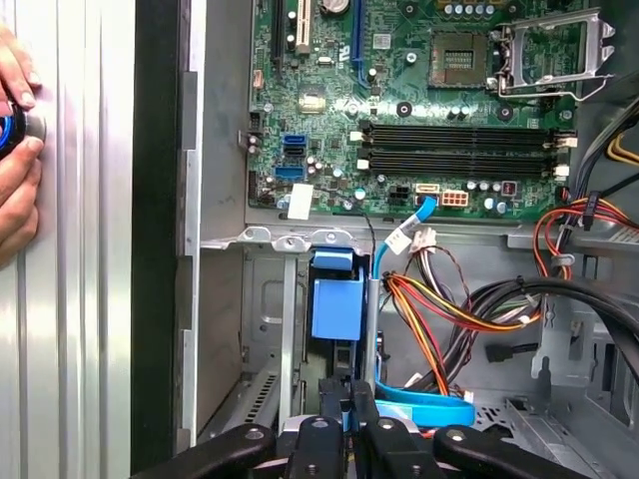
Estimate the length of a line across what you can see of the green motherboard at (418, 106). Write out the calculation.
Physical span ≈ 24.3 cm
Edge pixels: (251, 102), (574, 111)
Apparent span = √((574 − 251)² + (111 − 102)²) = 323 px
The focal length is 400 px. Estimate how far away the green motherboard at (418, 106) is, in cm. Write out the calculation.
Distance from the camera = focal length × physical span ÷ apparent span = 400 × 24.3 ÷ 323 = 30.1 cm
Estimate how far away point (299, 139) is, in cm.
30.4
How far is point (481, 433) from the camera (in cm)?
10.5
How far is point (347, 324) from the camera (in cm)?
17.3
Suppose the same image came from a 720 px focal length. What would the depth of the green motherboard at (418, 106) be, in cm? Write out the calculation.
Distance from the camera = focal length × physical span ÷ apparent span = 720 × 24.3 ÷ 323 = 54.2 cm
